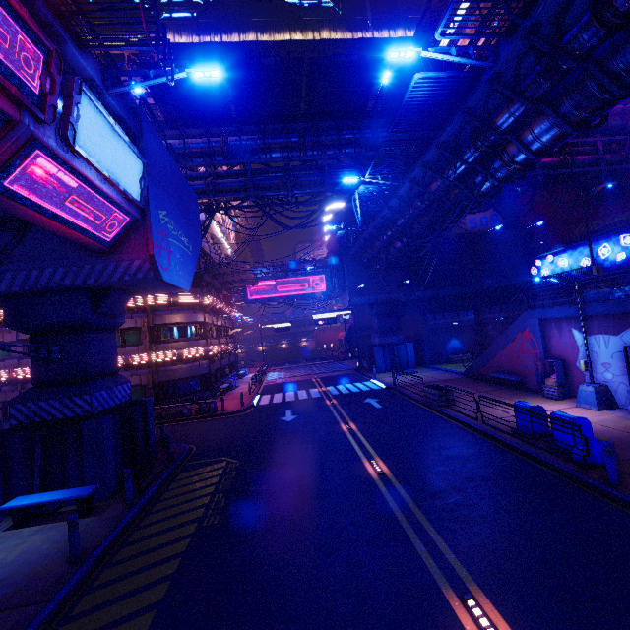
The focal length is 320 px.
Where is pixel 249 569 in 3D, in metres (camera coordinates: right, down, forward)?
(-1.44, 5.58, 6.91)

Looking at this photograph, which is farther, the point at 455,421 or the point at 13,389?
the point at 13,389

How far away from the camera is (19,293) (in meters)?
11.3

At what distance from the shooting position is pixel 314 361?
55531mm

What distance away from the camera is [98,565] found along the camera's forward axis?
7625 millimetres

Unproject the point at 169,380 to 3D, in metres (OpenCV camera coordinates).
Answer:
(-12.05, 5.43, 26.14)

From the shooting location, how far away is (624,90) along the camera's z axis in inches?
332

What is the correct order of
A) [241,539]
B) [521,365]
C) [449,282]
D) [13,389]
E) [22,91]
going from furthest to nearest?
1. [449,282]
2. [13,389]
3. [521,365]
4. [241,539]
5. [22,91]

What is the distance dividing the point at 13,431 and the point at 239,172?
17.9 meters

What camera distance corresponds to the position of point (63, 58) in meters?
7.95

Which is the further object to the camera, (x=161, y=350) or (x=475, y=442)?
(x=161, y=350)

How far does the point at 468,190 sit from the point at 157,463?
18361mm

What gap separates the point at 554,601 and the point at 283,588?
4.82 meters

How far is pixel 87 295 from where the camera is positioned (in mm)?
11758

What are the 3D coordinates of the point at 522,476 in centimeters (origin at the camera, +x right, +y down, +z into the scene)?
(618, 483, 940)

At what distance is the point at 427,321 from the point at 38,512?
31.3 metres

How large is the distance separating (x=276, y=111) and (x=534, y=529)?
2306 centimetres

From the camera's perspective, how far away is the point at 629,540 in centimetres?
646

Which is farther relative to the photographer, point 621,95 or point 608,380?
point 608,380

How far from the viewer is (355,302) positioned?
3241cm

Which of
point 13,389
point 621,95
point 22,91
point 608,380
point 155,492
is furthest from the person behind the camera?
point 13,389

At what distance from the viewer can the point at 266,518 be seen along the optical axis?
8.80 metres

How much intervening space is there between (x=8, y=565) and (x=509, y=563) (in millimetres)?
11527
